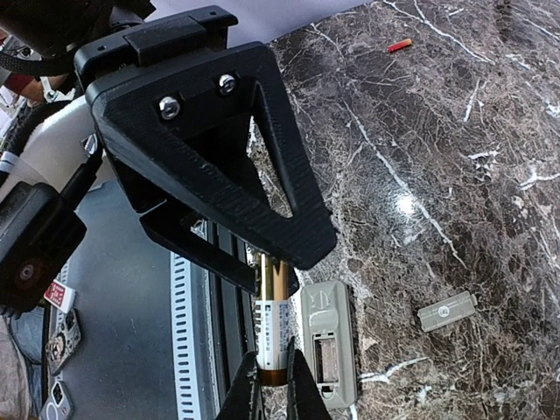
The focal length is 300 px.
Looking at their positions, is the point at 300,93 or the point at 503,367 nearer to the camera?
the point at 503,367

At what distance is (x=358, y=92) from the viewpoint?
40.5 centimetres

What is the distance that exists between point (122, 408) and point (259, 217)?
46.3cm

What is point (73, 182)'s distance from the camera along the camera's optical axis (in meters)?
0.104

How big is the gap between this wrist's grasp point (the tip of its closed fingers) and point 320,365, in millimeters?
204

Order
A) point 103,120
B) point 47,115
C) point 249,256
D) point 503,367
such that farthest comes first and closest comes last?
point 249,256, point 503,367, point 47,115, point 103,120

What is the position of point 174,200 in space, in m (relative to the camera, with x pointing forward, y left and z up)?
(0.137, 0.046, 0.005)

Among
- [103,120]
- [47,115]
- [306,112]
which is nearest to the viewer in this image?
[103,120]

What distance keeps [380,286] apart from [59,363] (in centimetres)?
59.7

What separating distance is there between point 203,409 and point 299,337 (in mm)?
159

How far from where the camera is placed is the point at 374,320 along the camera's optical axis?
27.7cm

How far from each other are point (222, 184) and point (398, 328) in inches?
10.16

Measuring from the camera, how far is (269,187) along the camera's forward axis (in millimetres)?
402

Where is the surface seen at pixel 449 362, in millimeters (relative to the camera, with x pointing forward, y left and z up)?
(226, -169, -145)

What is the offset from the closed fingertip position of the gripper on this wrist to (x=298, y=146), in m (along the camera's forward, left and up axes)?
(0.002, -0.008, 0.073)

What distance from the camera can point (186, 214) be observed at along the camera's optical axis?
13.5 cm

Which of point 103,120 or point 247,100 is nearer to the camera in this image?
point 103,120

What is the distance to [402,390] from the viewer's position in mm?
235

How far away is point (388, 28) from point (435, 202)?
0.345m

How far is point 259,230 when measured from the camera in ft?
0.273

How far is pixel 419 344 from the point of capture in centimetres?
24.7

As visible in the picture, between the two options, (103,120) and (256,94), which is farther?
(256,94)

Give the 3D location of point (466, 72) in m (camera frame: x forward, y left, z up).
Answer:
(0.337, -0.281, 0.200)

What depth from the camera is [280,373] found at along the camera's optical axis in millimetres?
80

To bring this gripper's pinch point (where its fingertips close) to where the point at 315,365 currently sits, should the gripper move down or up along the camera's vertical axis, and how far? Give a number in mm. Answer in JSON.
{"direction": "down", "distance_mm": 99}

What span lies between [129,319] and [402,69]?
22.47 inches

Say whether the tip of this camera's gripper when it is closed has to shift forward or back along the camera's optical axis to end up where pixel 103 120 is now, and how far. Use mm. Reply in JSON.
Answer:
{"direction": "back", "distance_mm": 20}
